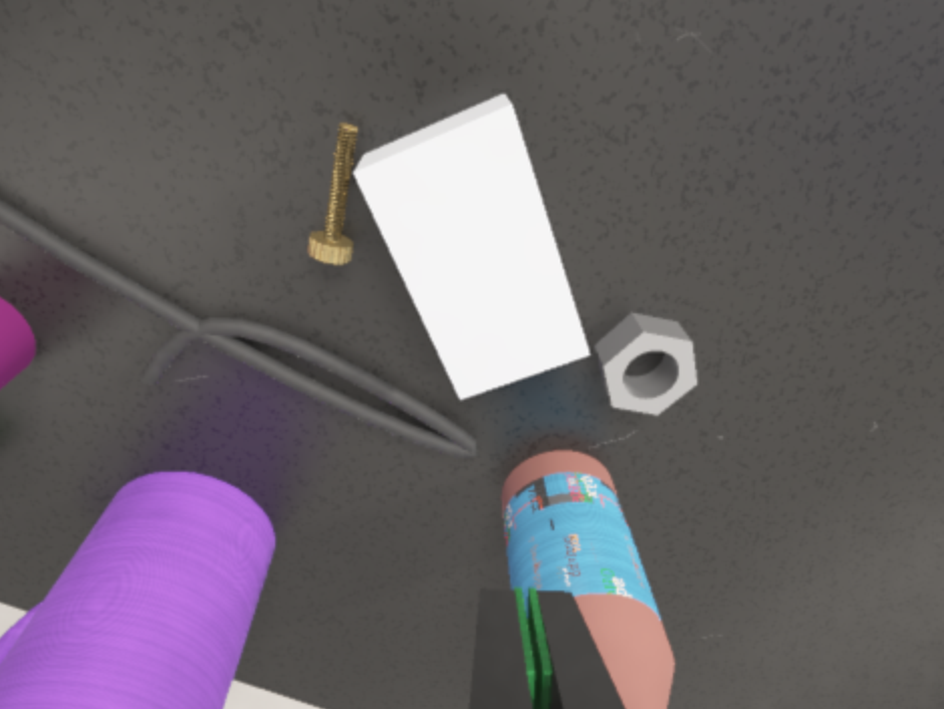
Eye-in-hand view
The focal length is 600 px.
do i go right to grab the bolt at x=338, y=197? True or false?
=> false
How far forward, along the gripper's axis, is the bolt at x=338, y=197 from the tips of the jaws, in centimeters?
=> 10.6 cm
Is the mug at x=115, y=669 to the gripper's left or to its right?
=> left
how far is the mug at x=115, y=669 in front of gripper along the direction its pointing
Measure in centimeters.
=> 7.0 cm
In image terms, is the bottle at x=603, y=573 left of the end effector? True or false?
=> false
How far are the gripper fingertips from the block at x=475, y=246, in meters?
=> 0.119 m
